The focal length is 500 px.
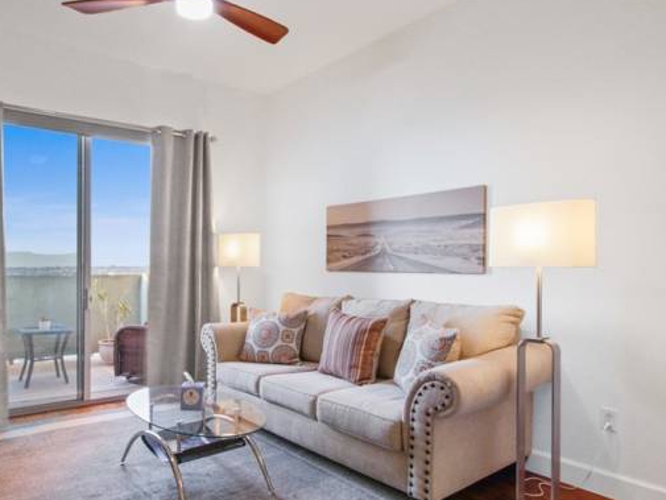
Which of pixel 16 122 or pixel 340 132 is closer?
pixel 16 122

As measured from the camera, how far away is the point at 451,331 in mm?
2640

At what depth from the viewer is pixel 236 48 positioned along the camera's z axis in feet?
12.9

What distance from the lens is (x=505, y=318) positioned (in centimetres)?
282

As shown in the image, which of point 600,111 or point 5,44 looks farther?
point 5,44

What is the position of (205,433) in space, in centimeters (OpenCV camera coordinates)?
(-58, 83, 218)

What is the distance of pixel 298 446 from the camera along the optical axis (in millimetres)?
3040

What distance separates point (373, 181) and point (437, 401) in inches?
81.9

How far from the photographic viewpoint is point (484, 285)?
3.21 metres

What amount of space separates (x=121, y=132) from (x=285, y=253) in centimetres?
177

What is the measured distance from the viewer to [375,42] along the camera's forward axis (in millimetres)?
3955

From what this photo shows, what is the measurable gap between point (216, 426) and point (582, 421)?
6.25 ft

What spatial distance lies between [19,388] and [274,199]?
2.73m

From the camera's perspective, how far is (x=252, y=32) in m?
2.85

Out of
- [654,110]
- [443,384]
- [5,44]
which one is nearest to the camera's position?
[443,384]

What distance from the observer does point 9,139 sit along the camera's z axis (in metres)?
3.54

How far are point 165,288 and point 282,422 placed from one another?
5.71 feet

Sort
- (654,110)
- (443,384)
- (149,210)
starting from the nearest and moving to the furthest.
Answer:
1. (443,384)
2. (654,110)
3. (149,210)

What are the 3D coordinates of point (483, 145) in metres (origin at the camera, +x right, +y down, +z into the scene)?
(0.90, -0.63, 3.27)

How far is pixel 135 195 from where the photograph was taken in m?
4.25

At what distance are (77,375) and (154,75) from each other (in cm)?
260

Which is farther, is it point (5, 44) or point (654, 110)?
point (5, 44)

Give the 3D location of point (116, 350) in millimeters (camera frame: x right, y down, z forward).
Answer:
(-1896, 876, 4147)
